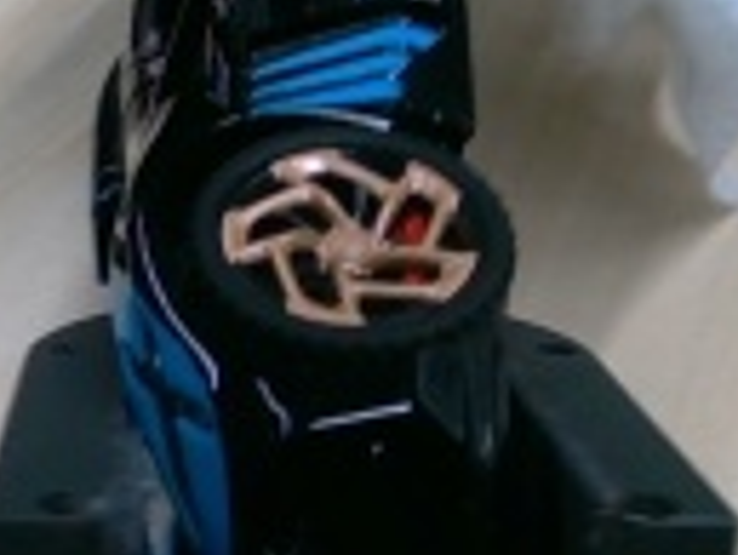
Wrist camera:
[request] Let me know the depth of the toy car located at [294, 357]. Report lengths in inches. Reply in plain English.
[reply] The toy car located at [294, 357] lies at roughly 3.1in from the camera.
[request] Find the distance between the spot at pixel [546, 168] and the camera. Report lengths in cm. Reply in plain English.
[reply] The distance from the camera to the spot at pixel [546, 168] is 18.8cm.
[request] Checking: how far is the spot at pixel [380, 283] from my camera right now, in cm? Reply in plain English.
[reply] The spot at pixel [380, 283] appears at a camera distance of 8.4cm.
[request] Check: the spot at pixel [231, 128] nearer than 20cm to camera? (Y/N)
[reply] Y.
